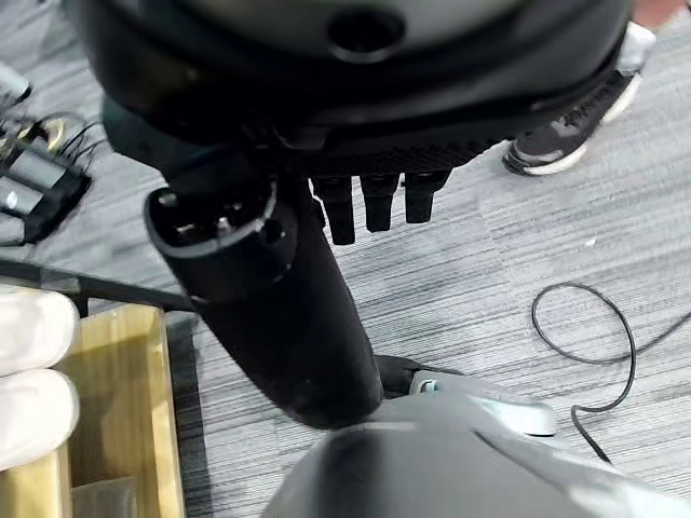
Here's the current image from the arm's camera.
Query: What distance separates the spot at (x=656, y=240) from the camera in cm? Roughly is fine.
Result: About 51 cm
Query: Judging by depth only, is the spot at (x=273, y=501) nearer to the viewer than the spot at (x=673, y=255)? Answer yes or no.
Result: Yes
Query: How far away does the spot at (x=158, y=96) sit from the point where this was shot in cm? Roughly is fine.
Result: About 5 cm
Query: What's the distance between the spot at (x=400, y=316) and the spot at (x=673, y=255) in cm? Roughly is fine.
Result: About 43 cm
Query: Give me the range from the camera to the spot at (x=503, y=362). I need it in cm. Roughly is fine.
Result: About 52 cm
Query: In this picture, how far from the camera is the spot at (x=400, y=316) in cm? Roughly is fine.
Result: About 57 cm
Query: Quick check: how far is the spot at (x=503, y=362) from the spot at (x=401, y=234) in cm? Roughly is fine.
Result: About 28 cm
